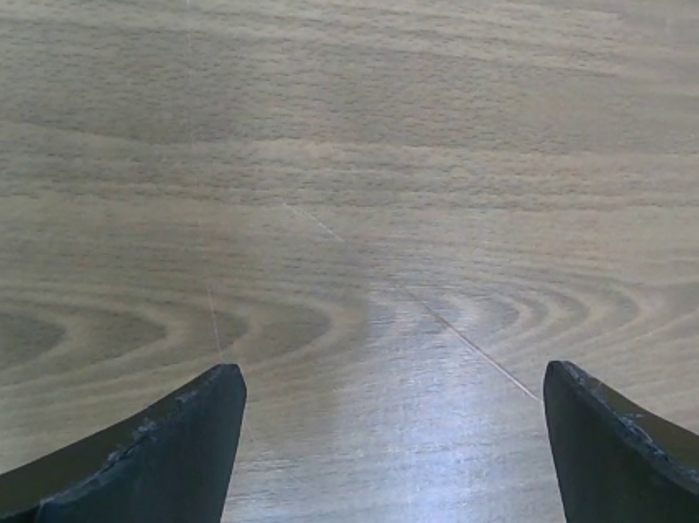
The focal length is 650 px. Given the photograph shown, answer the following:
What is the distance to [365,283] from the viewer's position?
8.24 inches

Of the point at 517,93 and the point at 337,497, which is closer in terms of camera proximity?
the point at 337,497

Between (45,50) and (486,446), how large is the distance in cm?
18.2

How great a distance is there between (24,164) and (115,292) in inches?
1.67

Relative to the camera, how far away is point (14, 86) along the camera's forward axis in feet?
0.619

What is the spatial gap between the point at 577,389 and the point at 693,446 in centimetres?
3.3

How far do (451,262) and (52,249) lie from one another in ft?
0.398

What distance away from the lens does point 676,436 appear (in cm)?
9.3

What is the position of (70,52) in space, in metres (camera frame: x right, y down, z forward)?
(-0.078, -0.059, 0.192)

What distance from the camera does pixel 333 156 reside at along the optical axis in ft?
0.685

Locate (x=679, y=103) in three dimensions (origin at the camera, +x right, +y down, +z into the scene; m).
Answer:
(0.126, -0.060, 0.241)

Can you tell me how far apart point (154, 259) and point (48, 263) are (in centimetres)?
2.8

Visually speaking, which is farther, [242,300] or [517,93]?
[517,93]

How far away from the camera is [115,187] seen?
193 millimetres

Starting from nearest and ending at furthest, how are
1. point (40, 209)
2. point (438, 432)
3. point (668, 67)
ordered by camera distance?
point (40, 209) → point (438, 432) → point (668, 67)

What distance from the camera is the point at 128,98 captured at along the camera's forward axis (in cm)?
19.5

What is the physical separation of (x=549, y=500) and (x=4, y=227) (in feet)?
0.639

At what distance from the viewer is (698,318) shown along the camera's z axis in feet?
0.787

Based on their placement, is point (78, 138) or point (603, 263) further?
point (603, 263)

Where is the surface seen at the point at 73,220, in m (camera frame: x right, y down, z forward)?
(-0.078, -0.011, 0.190)

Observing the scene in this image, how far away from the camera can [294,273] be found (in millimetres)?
204

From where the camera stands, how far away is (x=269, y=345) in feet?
0.661

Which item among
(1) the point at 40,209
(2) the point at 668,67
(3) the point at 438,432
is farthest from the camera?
(2) the point at 668,67
